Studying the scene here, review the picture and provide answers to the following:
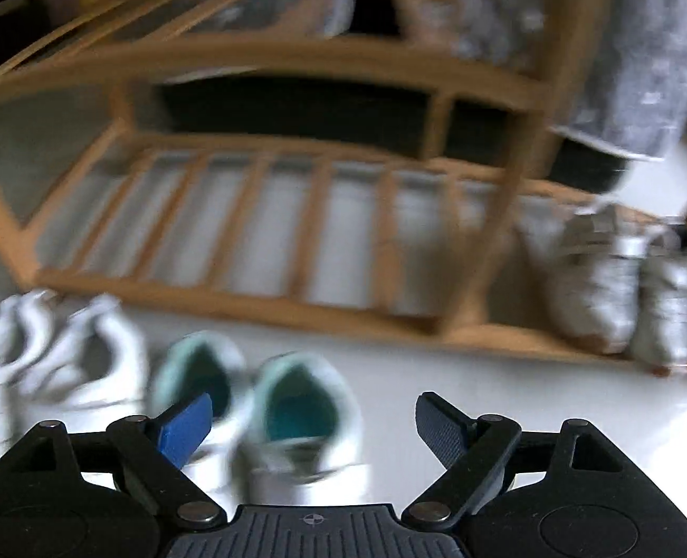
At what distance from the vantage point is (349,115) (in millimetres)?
466

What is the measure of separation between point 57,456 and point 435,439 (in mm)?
106

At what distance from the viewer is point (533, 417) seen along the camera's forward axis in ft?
0.97

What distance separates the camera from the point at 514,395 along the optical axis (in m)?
0.31

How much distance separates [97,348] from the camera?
0.26 meters

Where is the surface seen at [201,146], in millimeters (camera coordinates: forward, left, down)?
(424, 160, -155)

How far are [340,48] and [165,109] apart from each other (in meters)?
0.46

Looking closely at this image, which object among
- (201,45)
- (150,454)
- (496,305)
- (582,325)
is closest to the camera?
(150,454)

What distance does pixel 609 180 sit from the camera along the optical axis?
46.9cm

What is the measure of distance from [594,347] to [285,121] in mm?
427

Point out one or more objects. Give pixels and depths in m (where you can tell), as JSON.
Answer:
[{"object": "pale floor", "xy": [499, 378], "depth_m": 0.316}, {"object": "wooden shoe rack", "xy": [231, 294]}]

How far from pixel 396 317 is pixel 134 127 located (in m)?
0.39

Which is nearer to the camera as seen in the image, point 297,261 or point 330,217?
point 297,261

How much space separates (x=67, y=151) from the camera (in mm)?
498

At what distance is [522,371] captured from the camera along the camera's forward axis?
32.2cm

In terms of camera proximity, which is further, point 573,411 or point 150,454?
point 573,411

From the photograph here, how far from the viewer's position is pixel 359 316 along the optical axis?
11.12 inches

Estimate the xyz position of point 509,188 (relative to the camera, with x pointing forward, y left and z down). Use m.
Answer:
(0.186, -0.084, -0.046)
